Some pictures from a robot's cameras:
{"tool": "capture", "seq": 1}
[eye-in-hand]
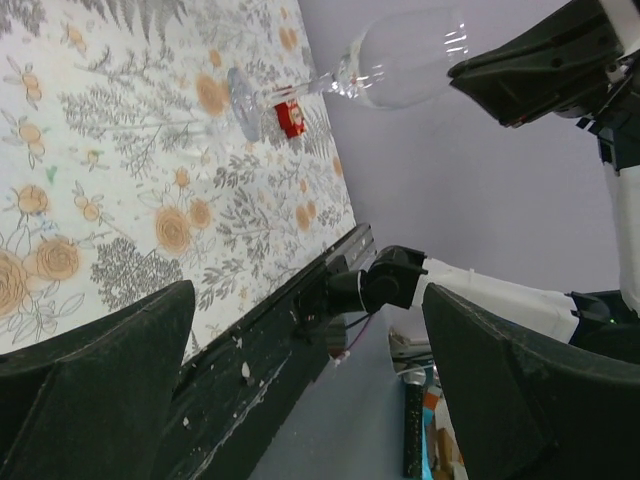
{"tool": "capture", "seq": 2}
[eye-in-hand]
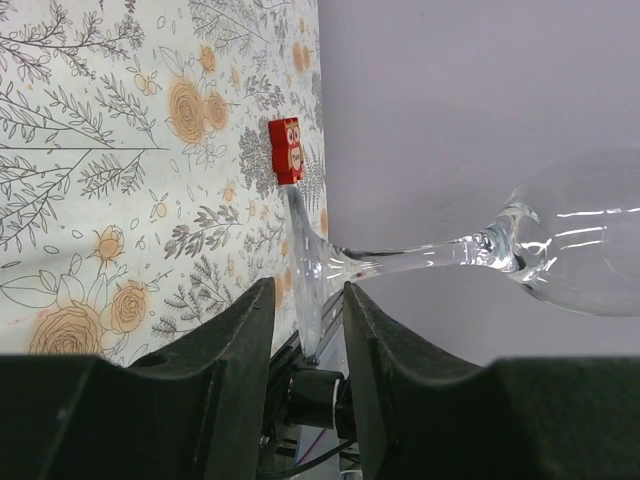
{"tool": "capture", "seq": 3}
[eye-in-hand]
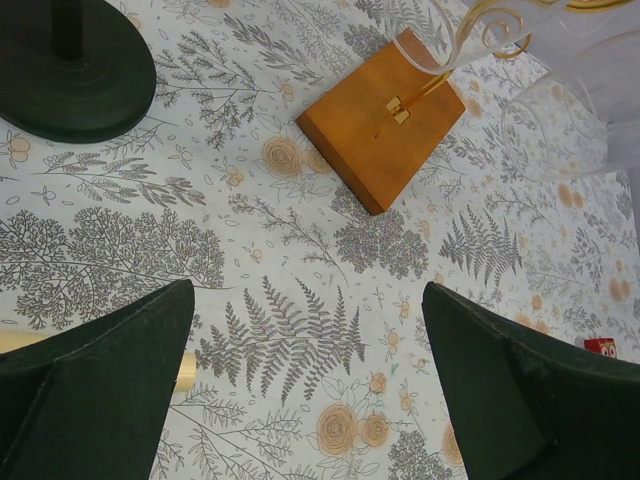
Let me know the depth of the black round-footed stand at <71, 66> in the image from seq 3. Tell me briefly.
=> About 26.1 cm from the camera.
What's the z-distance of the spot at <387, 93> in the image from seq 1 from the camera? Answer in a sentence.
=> It's 33.0 cm away.
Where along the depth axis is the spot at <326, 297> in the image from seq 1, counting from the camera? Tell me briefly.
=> Roughly 58.9 cm.
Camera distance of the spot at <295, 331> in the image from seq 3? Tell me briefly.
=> Somewhere near 32.2 cm.
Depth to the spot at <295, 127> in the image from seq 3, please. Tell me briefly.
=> About 36.6 cm from the camera.
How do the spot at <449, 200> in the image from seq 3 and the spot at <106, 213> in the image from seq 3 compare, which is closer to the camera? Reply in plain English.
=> Should be the spot at <106, 213> in the image from seq 3.
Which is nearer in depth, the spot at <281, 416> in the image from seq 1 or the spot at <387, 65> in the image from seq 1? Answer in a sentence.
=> The spot at <387, 65> in the image from seq 1 is closer to the camera.
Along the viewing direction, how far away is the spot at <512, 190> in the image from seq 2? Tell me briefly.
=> 61.5 cm from the camera.
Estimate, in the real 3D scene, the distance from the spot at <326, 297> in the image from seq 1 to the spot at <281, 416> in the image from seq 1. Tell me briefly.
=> Best guess: 19.4 cm.
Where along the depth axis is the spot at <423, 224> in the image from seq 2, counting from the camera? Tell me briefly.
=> Estimated at 66.1 cm.
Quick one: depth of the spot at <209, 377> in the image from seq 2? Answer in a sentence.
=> I'd say 6.2 cm.
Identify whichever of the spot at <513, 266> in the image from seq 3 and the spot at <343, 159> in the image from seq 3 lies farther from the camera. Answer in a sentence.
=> I'd go with the spot at <513, 266> in the image from seq 3.
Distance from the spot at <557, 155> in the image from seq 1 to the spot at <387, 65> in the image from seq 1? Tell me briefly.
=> About 51.0 cm.
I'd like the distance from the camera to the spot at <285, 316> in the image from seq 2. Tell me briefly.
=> Close to 46.0 cm.
